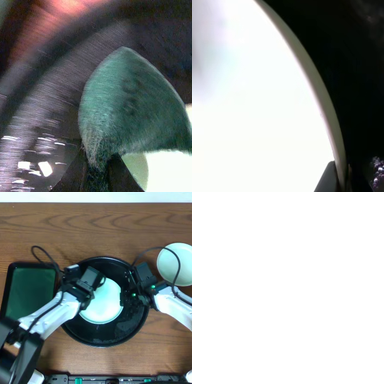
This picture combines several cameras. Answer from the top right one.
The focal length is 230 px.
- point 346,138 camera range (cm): 11
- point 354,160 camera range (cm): 11
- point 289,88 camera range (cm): 11
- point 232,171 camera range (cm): 15
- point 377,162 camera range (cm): 10
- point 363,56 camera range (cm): 9
